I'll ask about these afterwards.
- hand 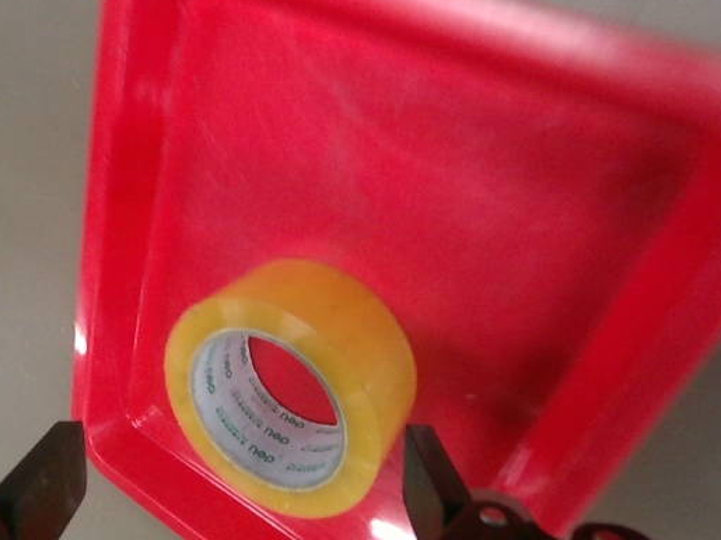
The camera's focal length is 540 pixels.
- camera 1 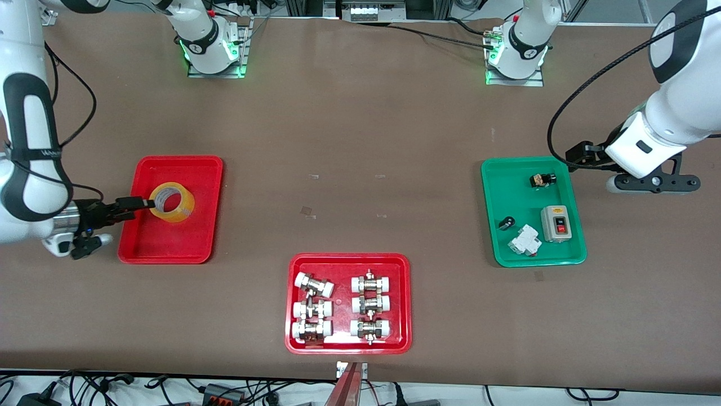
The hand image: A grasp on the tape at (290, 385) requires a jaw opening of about 101 mm.
